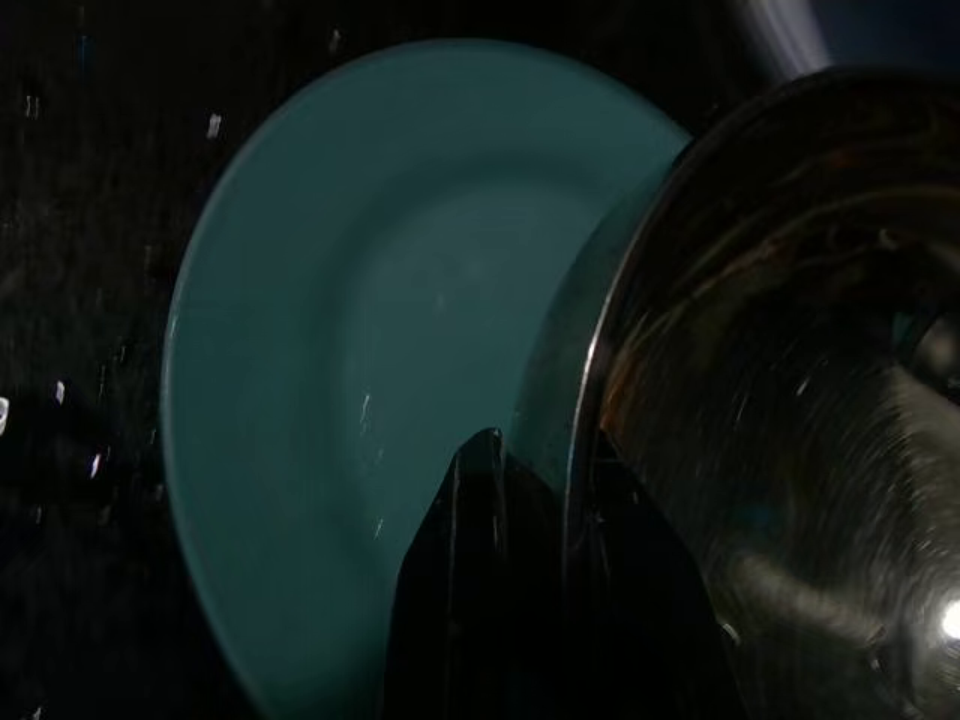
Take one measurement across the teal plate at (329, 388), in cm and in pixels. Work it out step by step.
Real span ≈ 18.6 cm
Opposite edges: (207, 614), (515, 46)
Span in pixels = sqrt((515 - 207)^2 + (614 - 46)^2) = 646 px
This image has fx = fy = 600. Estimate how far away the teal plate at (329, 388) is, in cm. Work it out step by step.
Depth = focal length * real span / span in pixels = 600 * 18.6 / 646 = 17.3 cm
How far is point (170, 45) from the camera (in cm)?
19.8
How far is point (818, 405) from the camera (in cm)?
14.9
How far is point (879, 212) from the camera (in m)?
0.145
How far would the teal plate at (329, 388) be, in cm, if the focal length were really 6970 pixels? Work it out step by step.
Depth = focal length * real span / span in pixels = 6970 * 18.6 / 646 = 200.7 cm
